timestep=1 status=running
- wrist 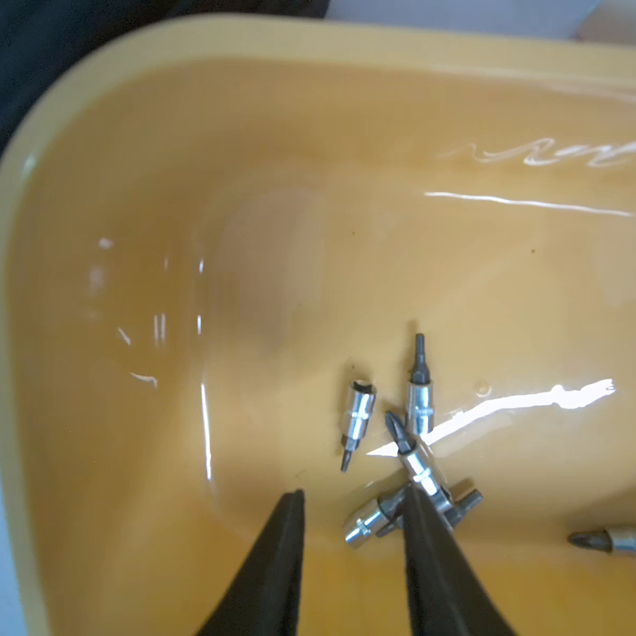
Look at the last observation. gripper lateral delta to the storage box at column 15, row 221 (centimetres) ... left: 5.9
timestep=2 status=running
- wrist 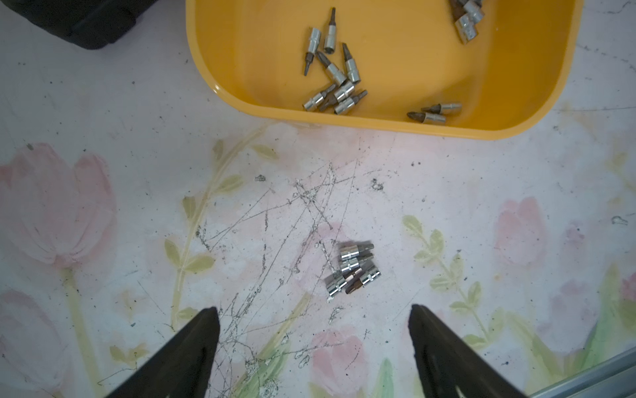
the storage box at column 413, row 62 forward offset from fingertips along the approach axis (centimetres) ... 16.7
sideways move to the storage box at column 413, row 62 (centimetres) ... right: 8.9
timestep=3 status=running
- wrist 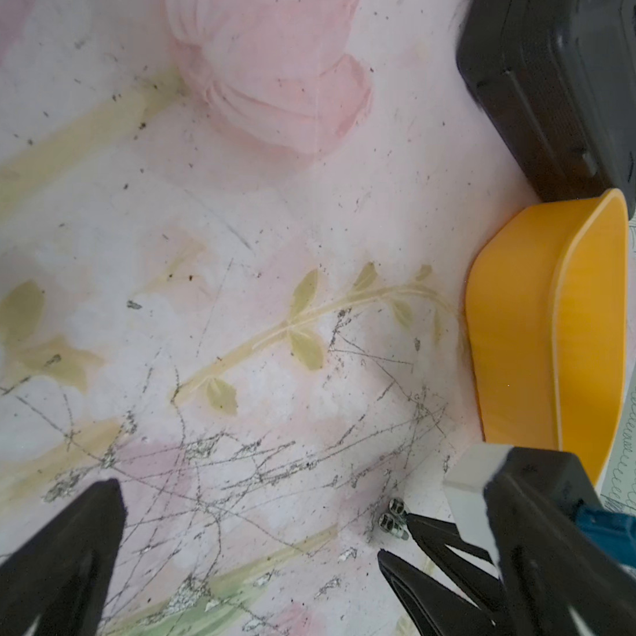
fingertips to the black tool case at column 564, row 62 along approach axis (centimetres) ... 18.3
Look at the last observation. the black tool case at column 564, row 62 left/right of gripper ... right
